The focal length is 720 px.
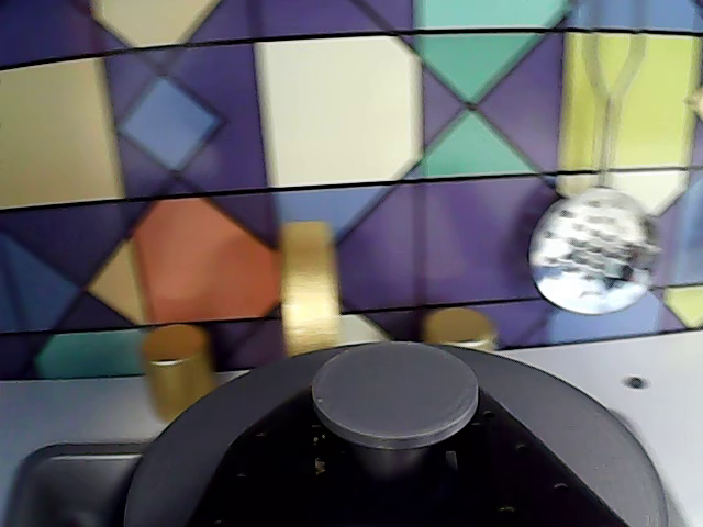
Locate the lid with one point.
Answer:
(395, 396)

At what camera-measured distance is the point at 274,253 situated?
31.3 centimetres
